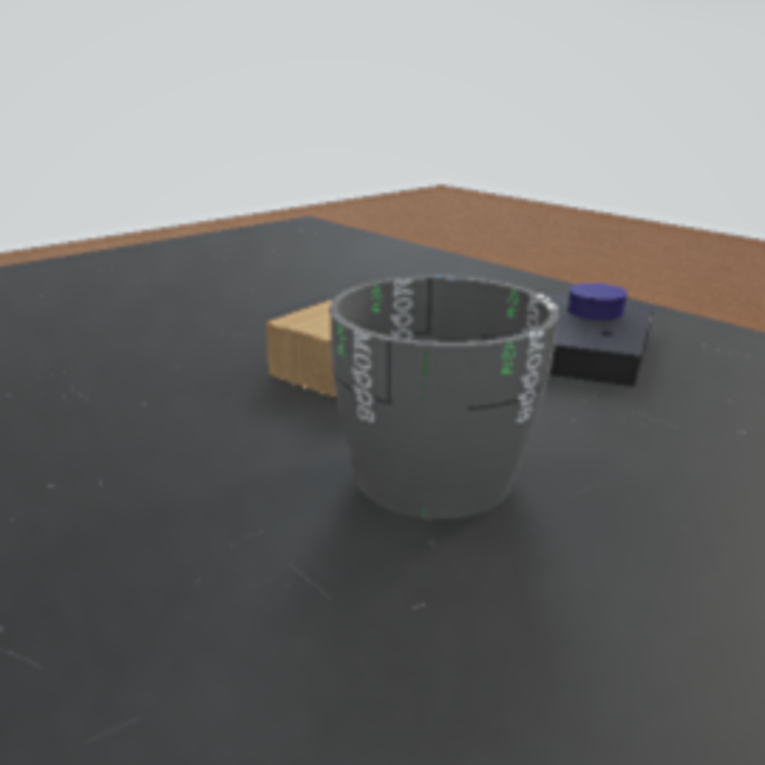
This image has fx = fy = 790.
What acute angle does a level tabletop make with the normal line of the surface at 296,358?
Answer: 0 degrees
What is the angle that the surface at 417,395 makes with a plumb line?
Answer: 4 degrees
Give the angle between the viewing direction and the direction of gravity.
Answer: 67 degrees
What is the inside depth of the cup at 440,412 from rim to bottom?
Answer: 0.07m
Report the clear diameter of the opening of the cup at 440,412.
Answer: 0.08m
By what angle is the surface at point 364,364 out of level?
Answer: 87 degrees
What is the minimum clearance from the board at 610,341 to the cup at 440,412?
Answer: 0.09m
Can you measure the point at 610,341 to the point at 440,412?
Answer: 0.19m
